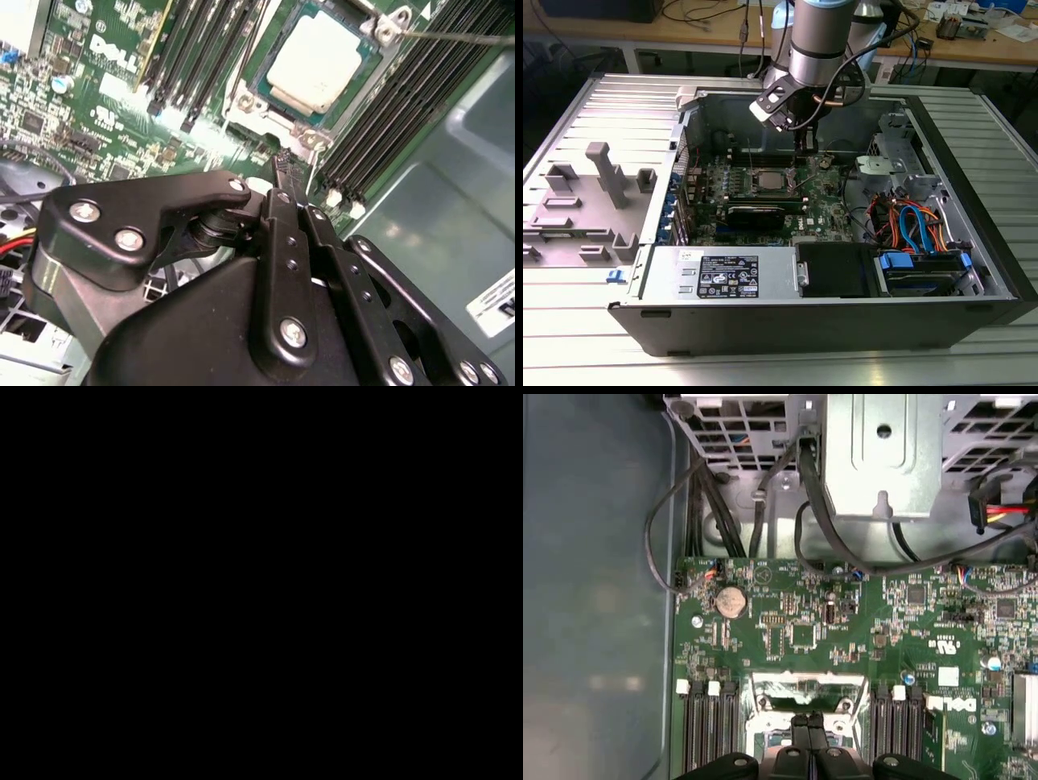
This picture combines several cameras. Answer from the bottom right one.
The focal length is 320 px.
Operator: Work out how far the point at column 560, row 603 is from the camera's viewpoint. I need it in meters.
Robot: 0.12
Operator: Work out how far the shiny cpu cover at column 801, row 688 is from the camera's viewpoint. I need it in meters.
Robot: 0.21
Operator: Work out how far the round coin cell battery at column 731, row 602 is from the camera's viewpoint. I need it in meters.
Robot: 0.21
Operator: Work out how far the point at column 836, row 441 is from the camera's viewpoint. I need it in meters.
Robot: 0.13
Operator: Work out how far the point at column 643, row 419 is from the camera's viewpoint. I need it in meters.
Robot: 0.17
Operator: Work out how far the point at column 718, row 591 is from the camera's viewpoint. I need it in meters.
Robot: 0.21
